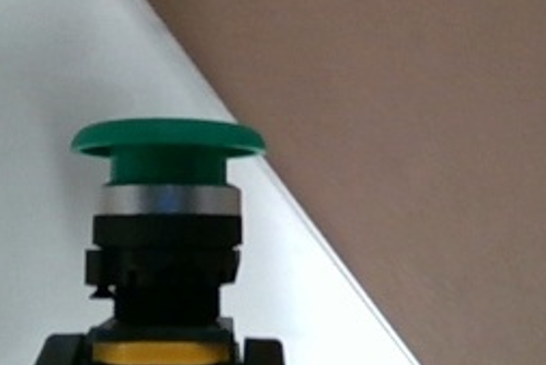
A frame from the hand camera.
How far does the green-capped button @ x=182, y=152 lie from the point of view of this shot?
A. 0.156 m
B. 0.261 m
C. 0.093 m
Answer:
A
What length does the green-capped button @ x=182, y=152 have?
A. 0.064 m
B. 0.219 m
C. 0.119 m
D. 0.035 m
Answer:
D
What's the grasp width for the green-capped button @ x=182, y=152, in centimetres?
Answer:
1.2 cm.
